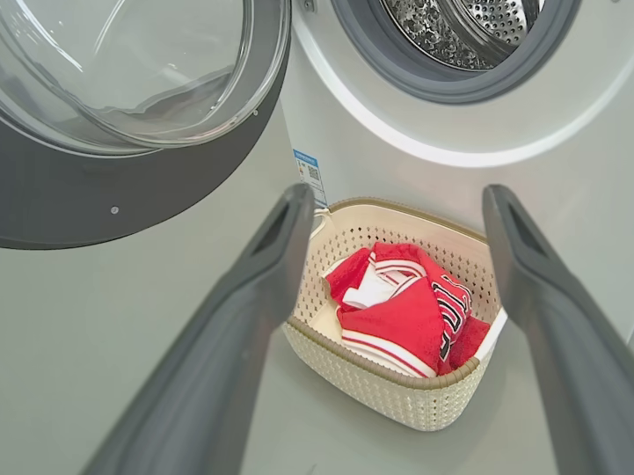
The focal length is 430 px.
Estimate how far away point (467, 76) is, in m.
0.515
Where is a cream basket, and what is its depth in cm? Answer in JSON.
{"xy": [422, 403], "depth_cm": 45.3}
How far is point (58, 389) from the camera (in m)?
0.573
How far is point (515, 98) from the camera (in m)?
0.472
